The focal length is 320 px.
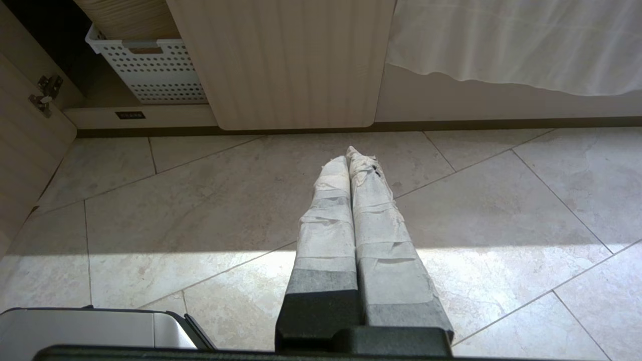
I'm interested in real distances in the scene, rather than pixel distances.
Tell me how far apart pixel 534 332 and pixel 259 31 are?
806 mm

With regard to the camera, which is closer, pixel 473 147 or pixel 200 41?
pixel 200 41

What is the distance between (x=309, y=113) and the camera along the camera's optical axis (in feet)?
2.679

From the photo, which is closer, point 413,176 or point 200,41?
point 200,41

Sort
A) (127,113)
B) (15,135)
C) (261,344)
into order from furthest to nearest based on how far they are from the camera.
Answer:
1. (127,113)
2. (15,135)
3. (261,344)

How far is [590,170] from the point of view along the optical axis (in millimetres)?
823

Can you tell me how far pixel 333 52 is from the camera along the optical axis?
65.8 centimetres

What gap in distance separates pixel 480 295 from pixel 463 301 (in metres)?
0.042

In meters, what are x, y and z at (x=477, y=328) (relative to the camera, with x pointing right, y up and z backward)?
(0.313, -0.290, -0.635)

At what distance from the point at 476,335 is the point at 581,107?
2.147 ft

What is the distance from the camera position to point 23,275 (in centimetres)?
71.8

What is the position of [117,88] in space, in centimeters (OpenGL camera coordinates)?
(-59.2, 27.6, -91.8)

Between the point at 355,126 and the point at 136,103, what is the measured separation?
0.617 metres

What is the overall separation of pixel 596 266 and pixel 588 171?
0.267m

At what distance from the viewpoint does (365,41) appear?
0.636 m

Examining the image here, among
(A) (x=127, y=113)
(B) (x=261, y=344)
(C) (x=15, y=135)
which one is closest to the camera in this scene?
(B) (x=261, y=344)

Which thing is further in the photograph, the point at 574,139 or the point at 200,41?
the point at 574,139

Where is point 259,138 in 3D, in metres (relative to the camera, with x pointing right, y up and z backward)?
(-0.177, 0.127, -0.910)

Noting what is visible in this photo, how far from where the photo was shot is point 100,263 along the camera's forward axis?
72.8cm

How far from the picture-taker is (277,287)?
69.1cm

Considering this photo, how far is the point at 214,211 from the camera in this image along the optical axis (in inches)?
31.16

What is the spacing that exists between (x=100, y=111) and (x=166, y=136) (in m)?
0.168

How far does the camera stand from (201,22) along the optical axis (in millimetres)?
600
